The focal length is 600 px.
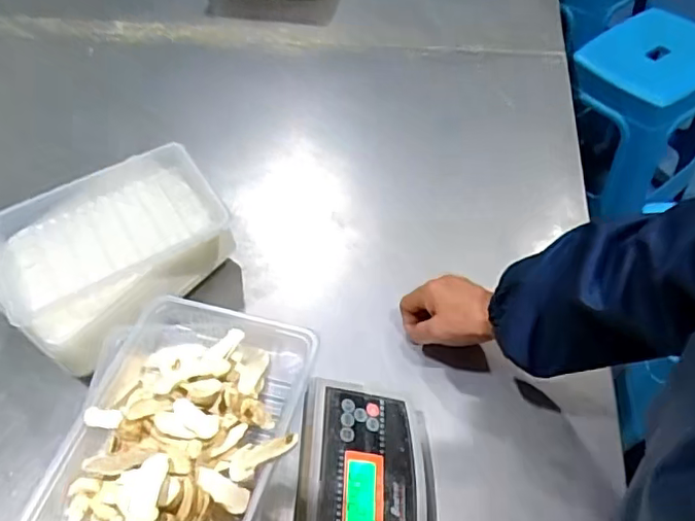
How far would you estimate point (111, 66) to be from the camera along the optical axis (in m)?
0.920

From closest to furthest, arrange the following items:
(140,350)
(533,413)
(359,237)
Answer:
(140,350) → (533,413) → (359,237)

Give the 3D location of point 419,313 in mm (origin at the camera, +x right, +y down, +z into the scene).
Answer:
(72, 53, 595)

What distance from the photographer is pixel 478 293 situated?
55.8 centimetres

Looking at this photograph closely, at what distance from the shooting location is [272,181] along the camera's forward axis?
2.414ft

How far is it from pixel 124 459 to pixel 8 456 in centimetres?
23.5

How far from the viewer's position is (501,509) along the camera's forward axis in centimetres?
51.6

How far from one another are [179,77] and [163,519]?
2.213ft

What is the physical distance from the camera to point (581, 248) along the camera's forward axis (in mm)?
465

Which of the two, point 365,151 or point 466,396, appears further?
point 365,151

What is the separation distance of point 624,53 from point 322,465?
4.004 ft

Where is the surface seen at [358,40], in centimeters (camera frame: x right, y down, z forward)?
(1.9, -34.5, 94.6)

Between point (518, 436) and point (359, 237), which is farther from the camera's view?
point (359, 237)

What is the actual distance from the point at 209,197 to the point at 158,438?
0.280m

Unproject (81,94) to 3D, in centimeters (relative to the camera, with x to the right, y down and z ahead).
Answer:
(-39.3, -24.7, 92.2)

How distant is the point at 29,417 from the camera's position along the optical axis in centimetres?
59.9

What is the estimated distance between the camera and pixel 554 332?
48.8 centimetres

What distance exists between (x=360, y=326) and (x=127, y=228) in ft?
0.856

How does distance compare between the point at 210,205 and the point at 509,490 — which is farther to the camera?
the point at 210,205

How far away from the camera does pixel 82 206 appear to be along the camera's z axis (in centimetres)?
64.4

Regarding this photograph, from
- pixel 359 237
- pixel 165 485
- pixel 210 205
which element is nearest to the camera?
pixel 165 485

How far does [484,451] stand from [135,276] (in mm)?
366

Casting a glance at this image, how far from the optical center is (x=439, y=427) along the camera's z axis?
564 mm
